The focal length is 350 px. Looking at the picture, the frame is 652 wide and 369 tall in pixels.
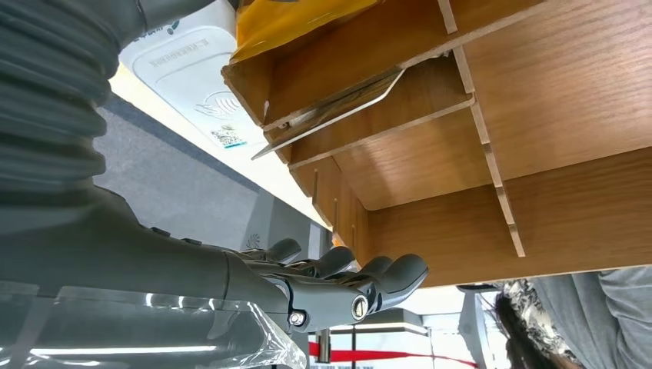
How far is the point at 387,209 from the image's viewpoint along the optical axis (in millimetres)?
269

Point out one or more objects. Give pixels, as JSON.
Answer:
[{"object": "thin card", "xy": [339, 108]}]
